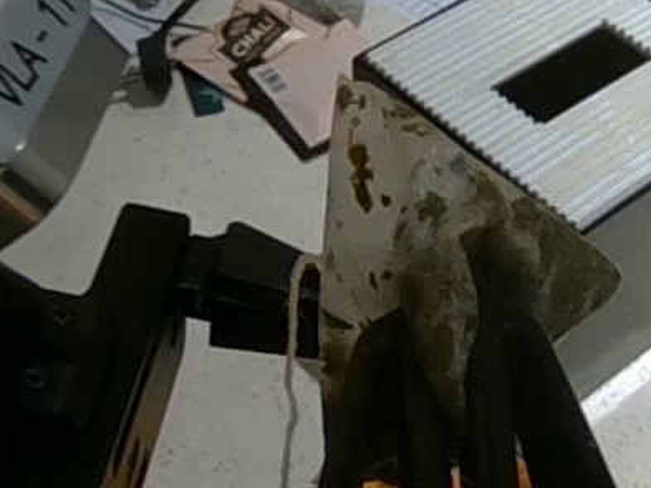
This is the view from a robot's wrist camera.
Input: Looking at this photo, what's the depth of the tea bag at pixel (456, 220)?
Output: 11.3 cm.
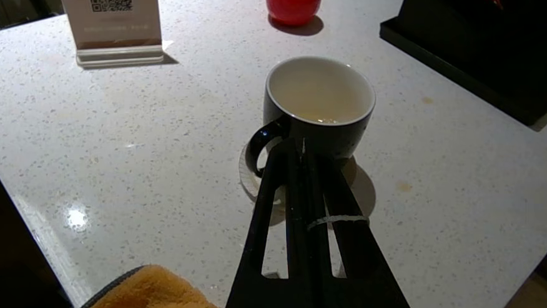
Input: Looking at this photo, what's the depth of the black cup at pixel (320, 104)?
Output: 39.3 cm.
